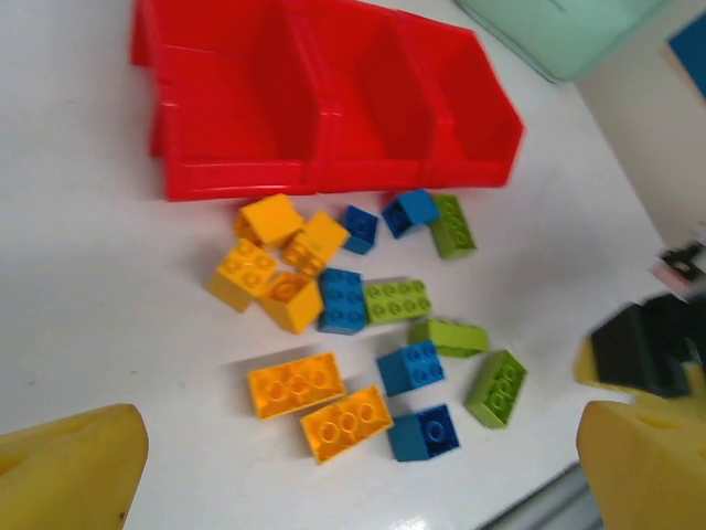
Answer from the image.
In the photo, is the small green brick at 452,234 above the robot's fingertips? yes
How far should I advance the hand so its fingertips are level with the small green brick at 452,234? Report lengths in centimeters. approx. 32.8 centimeters
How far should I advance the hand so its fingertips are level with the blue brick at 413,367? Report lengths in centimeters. approx. 18.6 centimeters
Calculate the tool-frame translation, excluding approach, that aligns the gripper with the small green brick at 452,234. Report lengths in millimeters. 93 millimeters to the right, 86 millimeters down
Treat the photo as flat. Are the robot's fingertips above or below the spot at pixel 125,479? above
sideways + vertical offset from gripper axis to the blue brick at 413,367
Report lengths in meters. 0.041 meters to the right, 0.135 meters down
